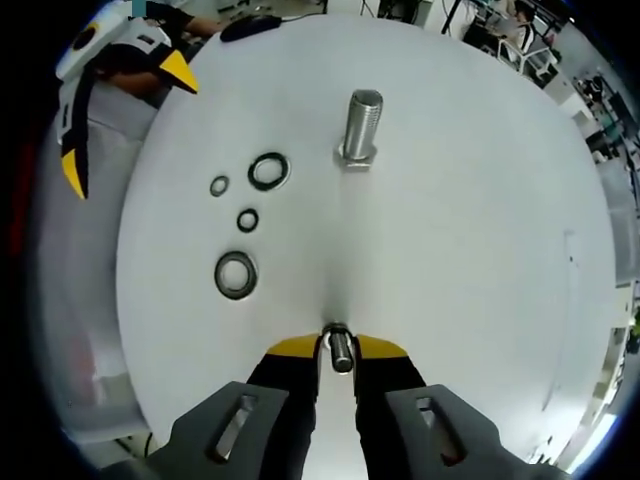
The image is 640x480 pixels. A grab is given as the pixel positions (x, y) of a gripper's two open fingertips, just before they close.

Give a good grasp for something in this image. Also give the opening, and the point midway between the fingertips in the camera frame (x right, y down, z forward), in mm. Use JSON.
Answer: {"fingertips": [[332, 135], [388, 134]], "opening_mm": 38, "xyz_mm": [22, -72, 125]}

